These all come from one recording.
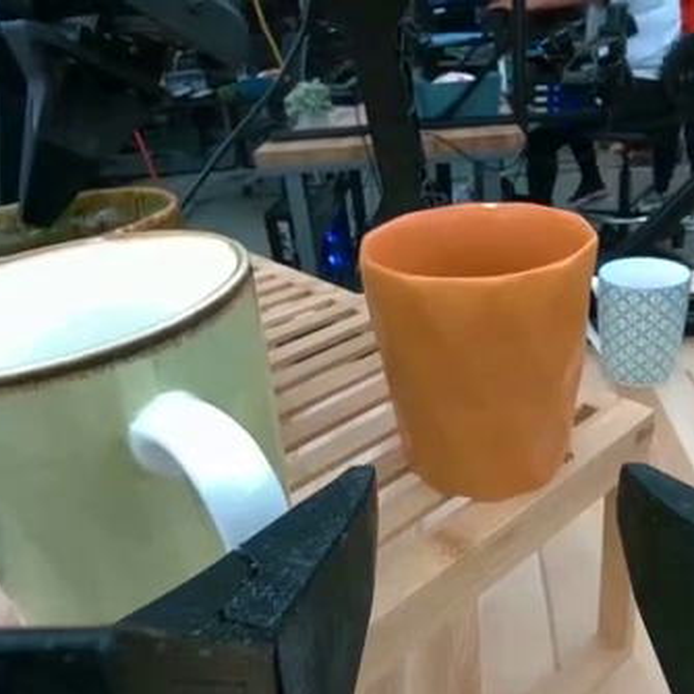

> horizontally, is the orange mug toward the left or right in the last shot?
Right.
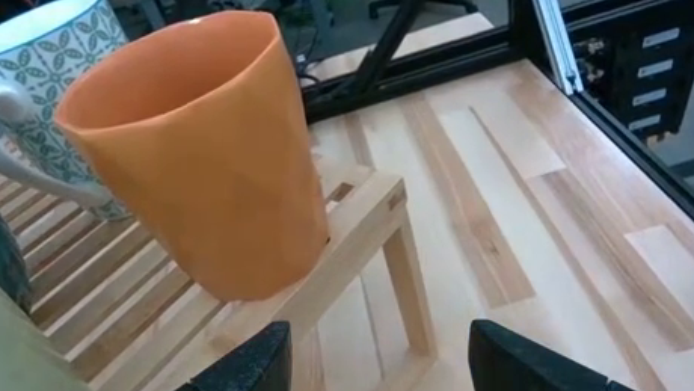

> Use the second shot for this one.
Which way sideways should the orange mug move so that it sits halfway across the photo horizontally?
Right.
